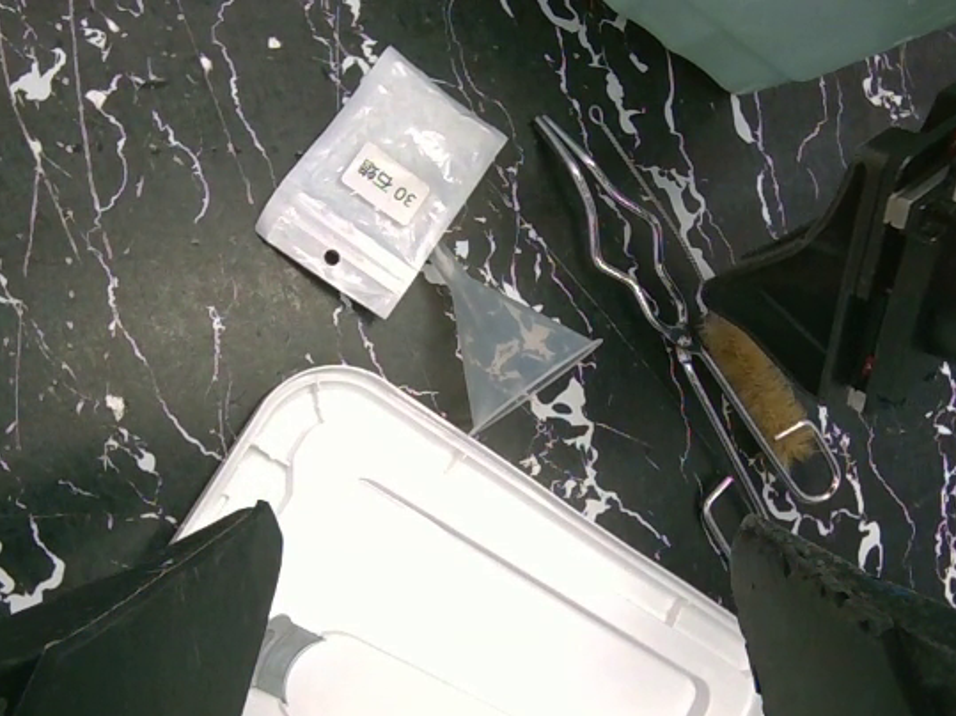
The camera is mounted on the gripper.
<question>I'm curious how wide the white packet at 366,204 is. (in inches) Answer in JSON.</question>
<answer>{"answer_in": 2.3}</answer>
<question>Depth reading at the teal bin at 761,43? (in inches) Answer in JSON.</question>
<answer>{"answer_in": 12.8}</answer>
